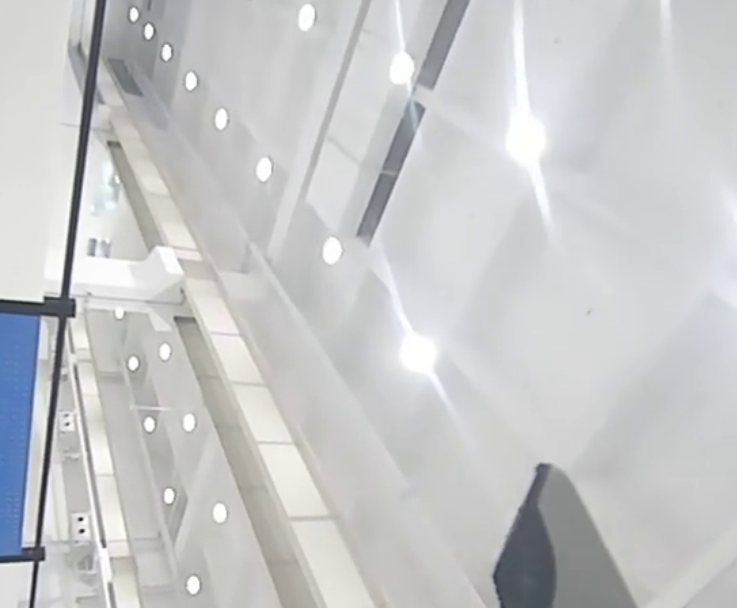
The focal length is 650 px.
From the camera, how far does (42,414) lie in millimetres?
2445

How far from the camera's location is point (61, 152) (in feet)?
6.74

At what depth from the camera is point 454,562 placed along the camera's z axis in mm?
5156

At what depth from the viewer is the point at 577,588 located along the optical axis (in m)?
0.10

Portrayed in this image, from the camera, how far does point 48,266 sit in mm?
2180

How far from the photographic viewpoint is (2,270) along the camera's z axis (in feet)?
6.93
